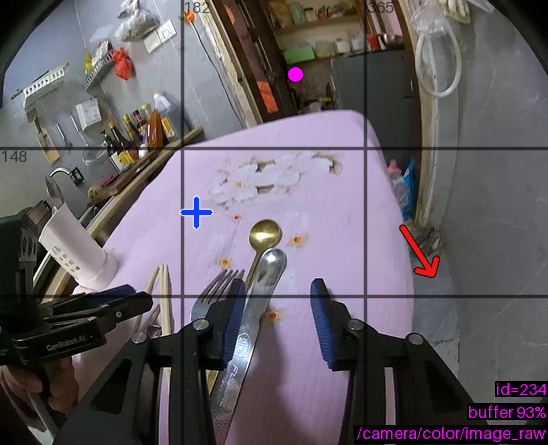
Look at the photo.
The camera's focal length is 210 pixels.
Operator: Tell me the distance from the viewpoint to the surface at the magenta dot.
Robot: 152 centimetres
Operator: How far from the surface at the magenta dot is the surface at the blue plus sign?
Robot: 190 centimetres
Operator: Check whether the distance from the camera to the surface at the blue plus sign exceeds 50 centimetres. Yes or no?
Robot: no
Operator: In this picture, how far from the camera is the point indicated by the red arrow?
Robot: 76 centimetres
